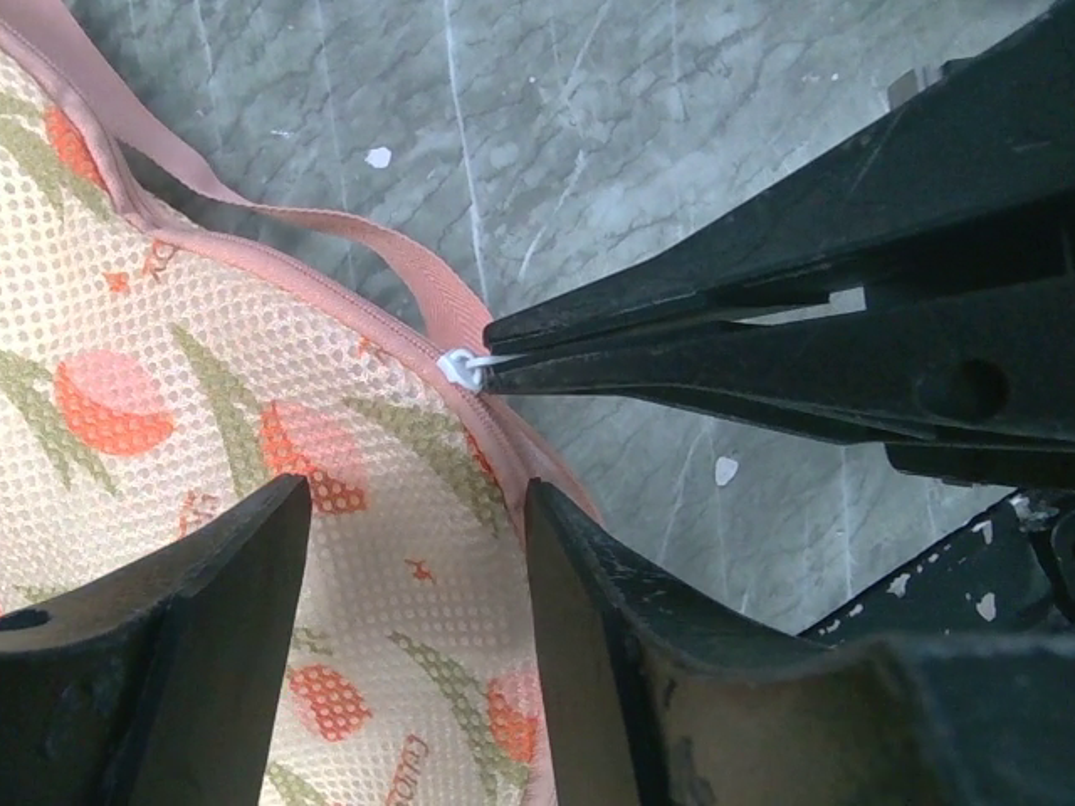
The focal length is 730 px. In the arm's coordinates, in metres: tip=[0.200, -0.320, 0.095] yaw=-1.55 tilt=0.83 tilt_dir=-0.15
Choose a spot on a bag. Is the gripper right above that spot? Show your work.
Bag: pixel (46, 365)
Spot straight below the gripper: (416, 492)
Offset right in the image ≈ -0.080 m
Offset up in the image ≈ 0.025 m
Image right, in the arm's axes = (cos(yaw), sin(yaw)) = (cos(-1.55), sin(-1.55)) = (0.021, -1.000)
Image up, in the arm's axes = (-sin(yaw), cos(yaw)) = (1.000, 0.021)
Move = offset right × image right + offset up × image up = -0.080 × (0.021, -1.000) + 0.025 × (1.000, 0.021) = (0.023, 0.081) m
New position = tip + move = (0.200, -0.320) + (0.023, 0.081) = (0.223, -0.239) m
Length of the move = √(0.023² + 0.081²) = 0.084 m
Lined up (within 0.02 m)? 0.084 ≥ 0.02, so no
